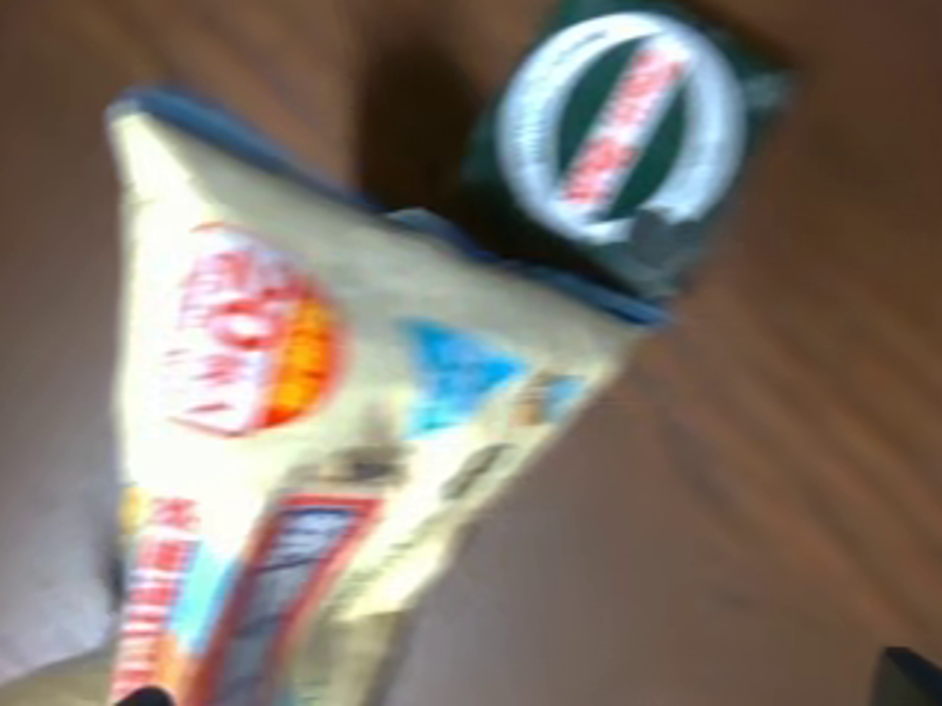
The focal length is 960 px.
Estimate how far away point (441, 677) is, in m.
0.282
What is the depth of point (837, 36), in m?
0.255
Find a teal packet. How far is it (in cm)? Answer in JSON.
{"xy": [642, 98], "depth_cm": 23.8}
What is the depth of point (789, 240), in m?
0.262
